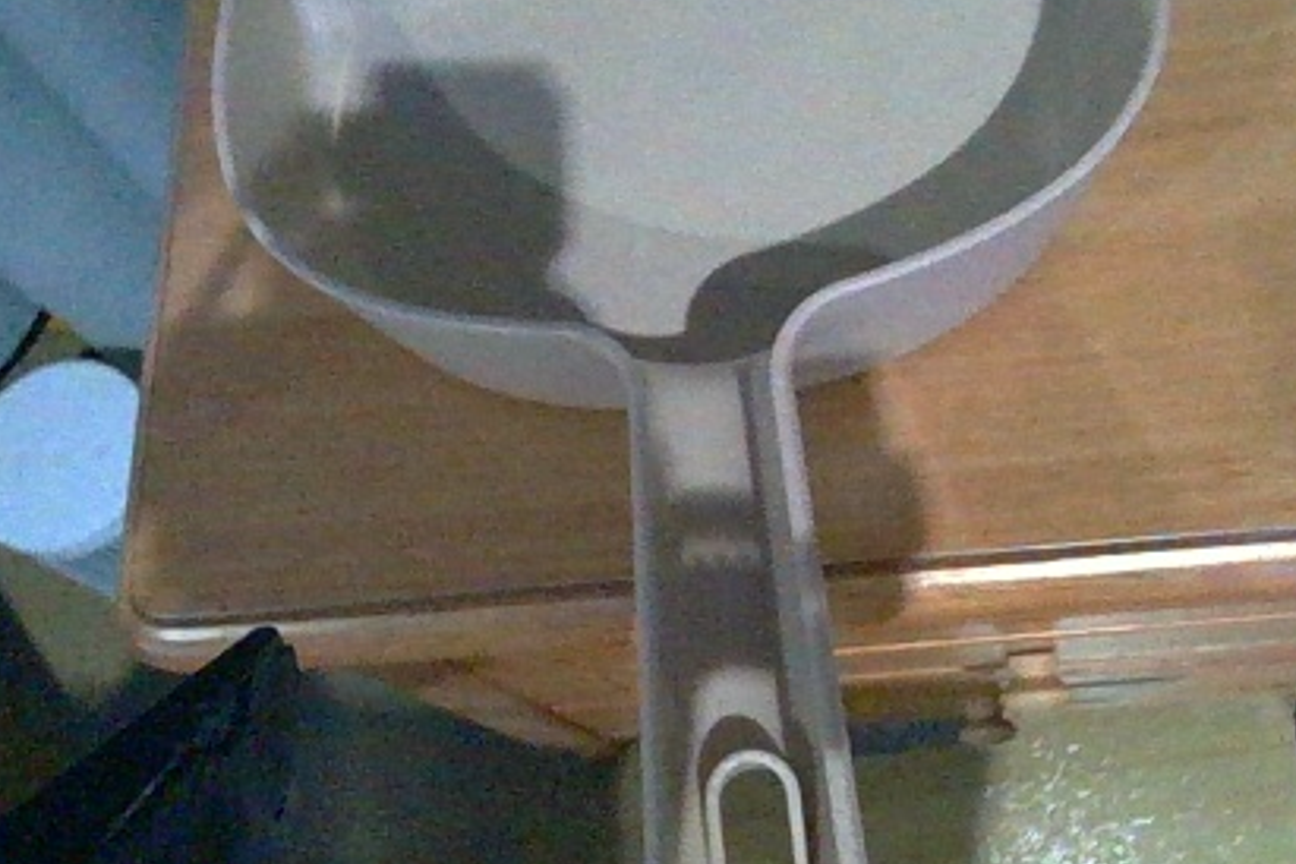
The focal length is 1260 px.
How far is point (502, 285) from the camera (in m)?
0.315
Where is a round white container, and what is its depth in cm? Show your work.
Position in the image: (61, 474)
Endpoints: (34, 560), (59, 359)
Size in pixels = √((59 − 34)² + (560 − 359)²) = 203 px
Actual size ≈ 11.4 cm
Distance = focal length × actual size / size in pixels = 1260 × 11.4 / 203 = 70.8 cm
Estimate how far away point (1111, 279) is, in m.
0.297
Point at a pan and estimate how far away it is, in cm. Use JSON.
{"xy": [688, 121], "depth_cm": 32.9}
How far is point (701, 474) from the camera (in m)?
0.226
